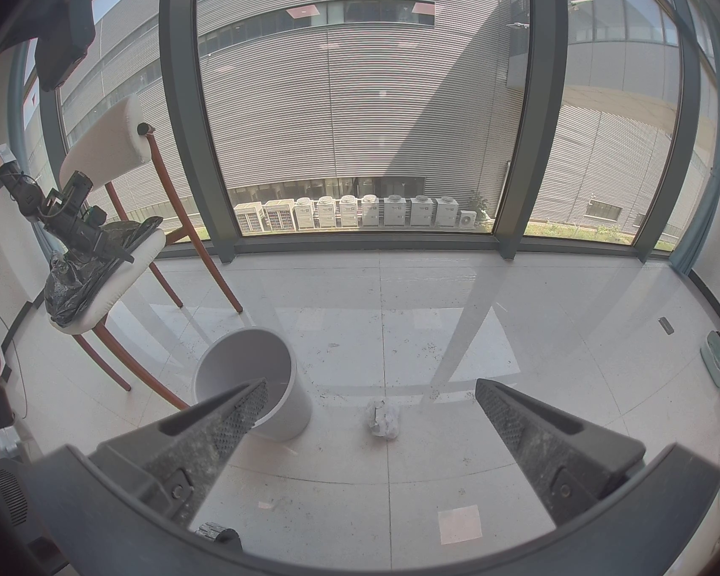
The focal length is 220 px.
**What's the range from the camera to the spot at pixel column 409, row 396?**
About 56.9 cm from the camera.

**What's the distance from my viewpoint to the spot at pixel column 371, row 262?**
102.7 cm.

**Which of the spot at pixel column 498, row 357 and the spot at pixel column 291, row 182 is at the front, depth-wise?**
The spot at pixel column 498, row 357 is nearer.

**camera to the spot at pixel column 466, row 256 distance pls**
Approximately 103.5 cm.

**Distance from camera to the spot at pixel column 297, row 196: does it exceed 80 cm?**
Yes

